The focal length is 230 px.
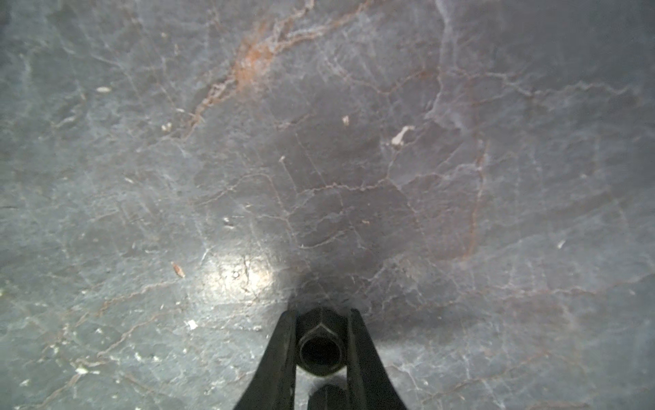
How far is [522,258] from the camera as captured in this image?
0.088 metres

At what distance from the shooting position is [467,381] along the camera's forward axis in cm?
10.1

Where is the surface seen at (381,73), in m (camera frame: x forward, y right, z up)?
(0.076, 0.020, 0.038)

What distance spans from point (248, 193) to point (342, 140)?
4.0 centimetres

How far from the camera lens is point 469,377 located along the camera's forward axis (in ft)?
0.331

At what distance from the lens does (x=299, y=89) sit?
3.07 inches

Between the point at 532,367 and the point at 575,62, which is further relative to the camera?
the point at 532,367

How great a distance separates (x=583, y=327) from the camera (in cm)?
9.3

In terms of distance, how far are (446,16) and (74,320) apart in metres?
0.186

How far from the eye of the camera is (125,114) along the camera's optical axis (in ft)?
0.270

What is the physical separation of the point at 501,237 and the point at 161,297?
140mm

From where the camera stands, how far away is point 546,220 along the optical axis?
0.276 ft

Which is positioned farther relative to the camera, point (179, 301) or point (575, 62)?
point (179, 301)

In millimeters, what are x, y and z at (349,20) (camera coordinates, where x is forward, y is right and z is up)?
(73, 9, 52)

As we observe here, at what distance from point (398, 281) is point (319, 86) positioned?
7.5 cm

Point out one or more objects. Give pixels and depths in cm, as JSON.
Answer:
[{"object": "black nut", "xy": [321, 349], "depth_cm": 9.1}]

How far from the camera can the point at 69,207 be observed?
91 millimetres
